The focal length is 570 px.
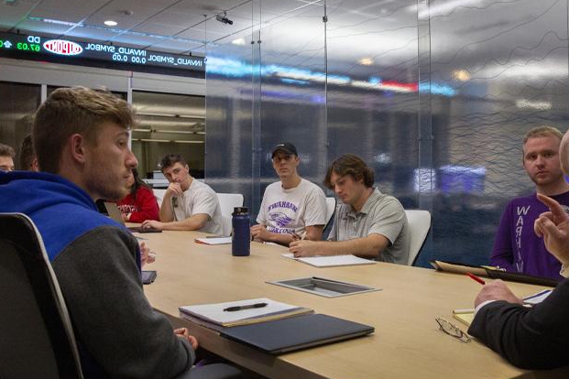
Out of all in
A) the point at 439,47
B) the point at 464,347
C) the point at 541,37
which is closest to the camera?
the point at 464,347

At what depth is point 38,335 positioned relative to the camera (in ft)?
3.50

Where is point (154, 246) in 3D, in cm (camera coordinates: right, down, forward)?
(-74, 33, 329)

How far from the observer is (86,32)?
781cm

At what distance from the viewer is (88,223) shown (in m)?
1.13

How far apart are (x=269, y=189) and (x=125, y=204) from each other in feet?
4.60

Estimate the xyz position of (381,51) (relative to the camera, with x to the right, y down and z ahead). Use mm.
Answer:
(868, -1231, 5004)

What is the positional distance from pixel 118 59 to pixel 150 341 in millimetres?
7857

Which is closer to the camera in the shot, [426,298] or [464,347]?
[464,347]

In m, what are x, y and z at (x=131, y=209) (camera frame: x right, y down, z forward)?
(-1.32, 0.17, 4.97)

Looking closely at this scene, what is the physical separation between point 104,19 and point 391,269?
235 inches

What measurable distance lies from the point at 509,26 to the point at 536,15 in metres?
0.20

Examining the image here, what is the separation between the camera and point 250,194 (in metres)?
6.79

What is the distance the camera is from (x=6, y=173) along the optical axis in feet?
4.22

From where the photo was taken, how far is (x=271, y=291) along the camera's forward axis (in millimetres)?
1881

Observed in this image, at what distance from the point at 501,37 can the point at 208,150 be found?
438cm

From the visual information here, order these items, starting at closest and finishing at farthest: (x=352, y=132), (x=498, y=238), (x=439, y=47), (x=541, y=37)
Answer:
(x=498, y=238), (x=541, y=37), (x=439, y=47), (x=352, y=132)

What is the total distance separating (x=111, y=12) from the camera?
675 centimetres

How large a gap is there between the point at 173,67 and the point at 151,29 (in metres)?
1.53

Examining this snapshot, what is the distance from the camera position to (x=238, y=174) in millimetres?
6994

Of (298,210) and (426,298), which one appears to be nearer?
(426,298)

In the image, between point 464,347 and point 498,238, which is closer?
point 464,347

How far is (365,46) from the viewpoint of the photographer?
17.0 feet
